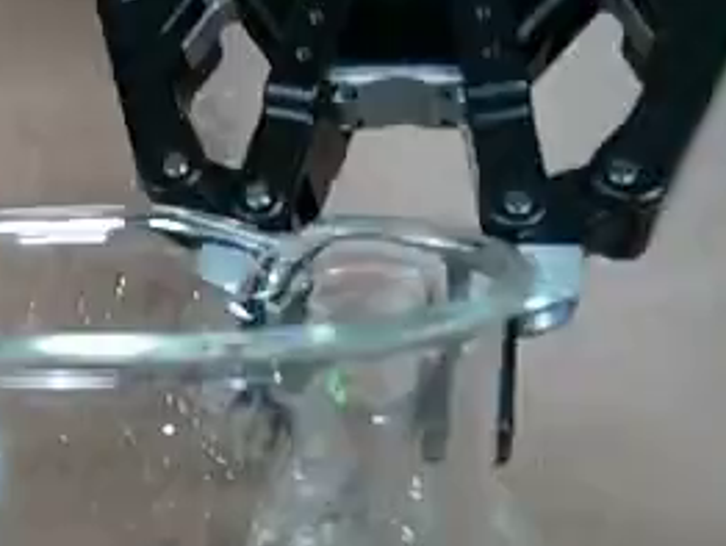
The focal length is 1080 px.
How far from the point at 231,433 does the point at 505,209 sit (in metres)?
0.065

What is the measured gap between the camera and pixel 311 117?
0.217 metres

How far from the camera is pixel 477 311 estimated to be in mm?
161

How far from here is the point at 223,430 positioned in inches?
7.17

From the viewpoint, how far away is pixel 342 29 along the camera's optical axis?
0.223 m

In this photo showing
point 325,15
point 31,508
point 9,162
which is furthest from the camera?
point 9,162

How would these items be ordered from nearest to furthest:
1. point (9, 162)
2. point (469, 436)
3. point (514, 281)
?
point (514, 281), point (469, 436), point (9, 162)

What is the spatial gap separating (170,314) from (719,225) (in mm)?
276

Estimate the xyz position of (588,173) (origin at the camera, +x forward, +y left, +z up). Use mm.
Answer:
(207, -40, 18)

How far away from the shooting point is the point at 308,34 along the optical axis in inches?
8.65

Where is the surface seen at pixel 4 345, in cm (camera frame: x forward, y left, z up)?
(12.0, 4.1, -0.8)

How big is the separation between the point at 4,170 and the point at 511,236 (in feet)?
0.985

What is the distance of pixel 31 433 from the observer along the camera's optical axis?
162mm

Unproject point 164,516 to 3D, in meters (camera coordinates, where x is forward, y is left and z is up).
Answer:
(0.176, 0.033, -0.041)

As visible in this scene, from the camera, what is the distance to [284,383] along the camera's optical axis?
0.159 metres

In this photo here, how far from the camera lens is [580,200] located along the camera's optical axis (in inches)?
8.07

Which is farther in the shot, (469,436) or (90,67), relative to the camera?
(90,67)

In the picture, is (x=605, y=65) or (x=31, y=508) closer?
(x=31, y=508)

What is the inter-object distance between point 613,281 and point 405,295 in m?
0.237

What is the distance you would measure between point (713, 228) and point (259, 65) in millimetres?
201

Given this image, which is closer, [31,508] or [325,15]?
[31,508]

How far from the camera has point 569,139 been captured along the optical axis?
1.523ft

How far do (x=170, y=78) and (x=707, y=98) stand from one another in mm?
107
